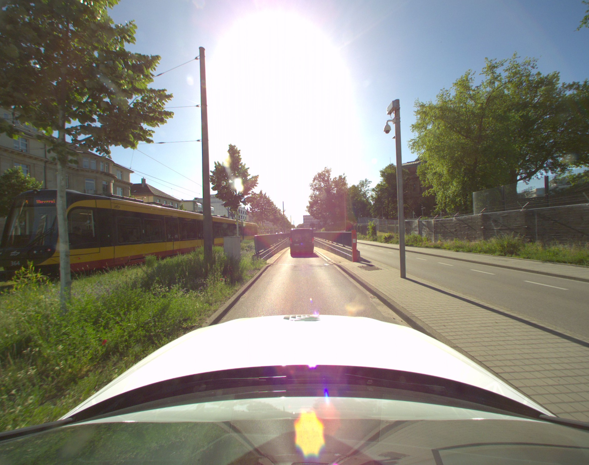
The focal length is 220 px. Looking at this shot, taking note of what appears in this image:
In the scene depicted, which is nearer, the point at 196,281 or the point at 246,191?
the point at 196,281

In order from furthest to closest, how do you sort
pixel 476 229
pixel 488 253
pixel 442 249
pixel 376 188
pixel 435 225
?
pixel 376 188, pixel 435 225, pixel 442 249, pixel 476 229, pixel 488 253

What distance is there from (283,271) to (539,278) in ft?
27.9

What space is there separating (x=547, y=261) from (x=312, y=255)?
1223 cm

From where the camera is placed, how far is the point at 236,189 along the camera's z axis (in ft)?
43.6

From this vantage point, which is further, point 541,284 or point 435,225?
point 435,225

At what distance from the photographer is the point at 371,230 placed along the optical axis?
33.7 meters

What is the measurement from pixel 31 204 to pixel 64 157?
6.25m

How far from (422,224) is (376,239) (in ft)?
30.0

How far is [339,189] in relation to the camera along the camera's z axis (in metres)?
66.4

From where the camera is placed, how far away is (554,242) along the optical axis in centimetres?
910

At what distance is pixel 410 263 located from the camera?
1042cm

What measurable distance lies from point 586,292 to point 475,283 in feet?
6.84

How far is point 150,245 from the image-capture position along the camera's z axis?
11.8 meters

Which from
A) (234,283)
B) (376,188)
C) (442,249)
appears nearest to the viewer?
(234,283)

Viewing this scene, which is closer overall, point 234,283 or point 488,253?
point 234,283

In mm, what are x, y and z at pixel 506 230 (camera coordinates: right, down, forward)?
(11463, -17, 12165)

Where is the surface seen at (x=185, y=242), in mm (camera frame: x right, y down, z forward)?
(-7926, 752, 15480)

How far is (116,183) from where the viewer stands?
1778 inches

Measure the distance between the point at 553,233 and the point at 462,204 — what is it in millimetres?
24504

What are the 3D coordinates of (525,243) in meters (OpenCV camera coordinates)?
(11.09, 0.59, 10.75)

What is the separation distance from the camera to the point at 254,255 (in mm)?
11735

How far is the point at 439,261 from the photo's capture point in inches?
428
